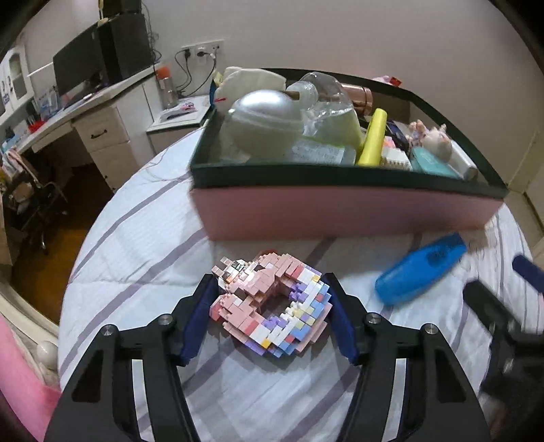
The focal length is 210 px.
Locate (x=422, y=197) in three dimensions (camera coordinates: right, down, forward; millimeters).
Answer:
(95, -16, 101)

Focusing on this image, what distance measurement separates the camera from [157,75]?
2.603ft

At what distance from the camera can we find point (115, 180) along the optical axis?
882 millimetres

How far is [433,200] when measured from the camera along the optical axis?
103 mm

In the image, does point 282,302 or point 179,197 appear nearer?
point 282,302

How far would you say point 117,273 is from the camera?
11.5 cm

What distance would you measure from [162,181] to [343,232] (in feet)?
0.512

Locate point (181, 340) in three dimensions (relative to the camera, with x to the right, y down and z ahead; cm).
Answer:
(-3.2, 4.3, 6.4)

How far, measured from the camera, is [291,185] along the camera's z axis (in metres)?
0.099

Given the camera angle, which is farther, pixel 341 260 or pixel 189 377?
pixel 341 260

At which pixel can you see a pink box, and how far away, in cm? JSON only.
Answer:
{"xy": [340, 211], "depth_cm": 11.2}

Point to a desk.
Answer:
[83, 108]

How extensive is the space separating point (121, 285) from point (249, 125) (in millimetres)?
127

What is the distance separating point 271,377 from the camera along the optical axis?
0.274 ft

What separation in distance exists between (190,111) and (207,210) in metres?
0.994

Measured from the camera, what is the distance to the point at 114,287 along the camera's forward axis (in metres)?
0.109

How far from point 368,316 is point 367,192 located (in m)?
0.062

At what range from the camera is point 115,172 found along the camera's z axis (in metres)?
0.842

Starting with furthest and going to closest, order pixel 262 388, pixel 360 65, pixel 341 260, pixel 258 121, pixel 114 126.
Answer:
pixel 360 65 > pixel 114 126 > pixel 341 260 > pixel 258 121 > pixel 262 388
